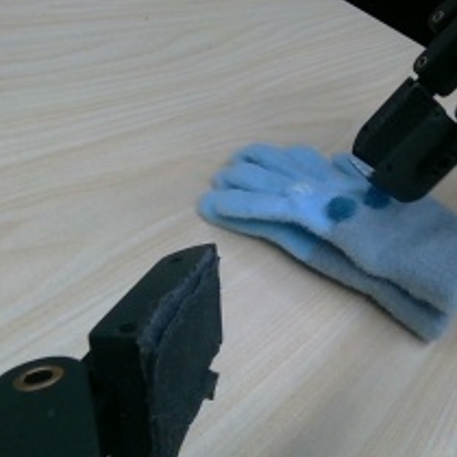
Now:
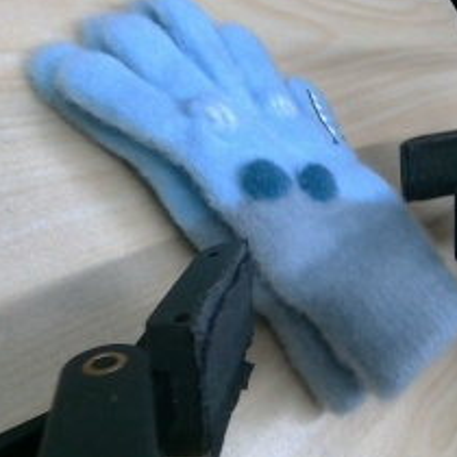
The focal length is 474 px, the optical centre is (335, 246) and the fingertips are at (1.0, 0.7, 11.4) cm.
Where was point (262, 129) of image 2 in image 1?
[327, 188]
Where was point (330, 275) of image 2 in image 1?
[395, 250]
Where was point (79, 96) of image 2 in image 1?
[229, 211]
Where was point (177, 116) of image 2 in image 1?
[280, 198]
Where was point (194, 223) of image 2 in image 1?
[309, 253]
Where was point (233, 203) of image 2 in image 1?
[327, 228]
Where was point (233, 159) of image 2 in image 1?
[319, 205]
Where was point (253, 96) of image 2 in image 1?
[317, 178]
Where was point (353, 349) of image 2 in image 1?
[421, 287]
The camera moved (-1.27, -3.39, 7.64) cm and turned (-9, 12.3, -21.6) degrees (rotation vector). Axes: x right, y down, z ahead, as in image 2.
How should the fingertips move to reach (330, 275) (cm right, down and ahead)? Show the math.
Match in image 1: (395, 250)
Lens distortion: small
Corrected for the turn = (395, 250) rotated by (9, -12.3, 21.6) degrees = (303, 180)
Parallax in y = 180 - 275 = -95 px
Pixels from centre = 180 - 246 = -66 px
Depth = (focal length · move down - pixels from centre · move ahead) / parallax = (474 · (-3.39) - (-66) · 7.64) / (-95) = (-1606.86 - (-504.24)) / (-95) = -1102.62 / (-95) = 11.6 cm
Right of the camera = (x - centre x) · depth / focal length = (330 - 335) · 11.6 / 474 = -0.1 cm
Down from the camera = (y - centre y) · depth / focal length = (275 - 246) · 11.6 / 474 = 0.7 cm
From the fingertips = (right, down, depth) - fingertips = (-0.1, 0.7, 11.6) - (1.0, 0.7, 11.4) = (-1.1, 0.0, 0.2) cm
Between the fingers? yes
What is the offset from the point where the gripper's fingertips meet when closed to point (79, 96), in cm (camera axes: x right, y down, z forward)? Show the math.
Match in image 1: (229, 211)
Lens distortion: small
Corrected for the turn = (229, 211) rotated by (9, -12.3, 21.6) degrees = (150, 69)
Parallax in x = 150 - 79 = 71 px
Pixels from centre = 150 - 335 = -185 px
Depth = (focal length · move right - pixels from centre · move ahead) / parallax = (474 · (-1.27) - (-185) · 7.64) / 71 = (-601.98 - (-1413.4)) / 71 = 811.42 / 71 = 11.4 cm
Right of the camera = (x - centre x) · depth / focal length = (79 - 335) · 11.4 / 474 = -6.2 cm
Down from the camera = (y - centre y) · depth / focal length = (96 - 246) · 11.4 / 474 = -3.6 cm
From the fingertips = (right, down, depth) - fingertips = (-6.2, -3.6, 11.4) - (1.0, 0.7, 11.4) = (-7.2, -4.3, 0.0) cm
Between the fingers? no
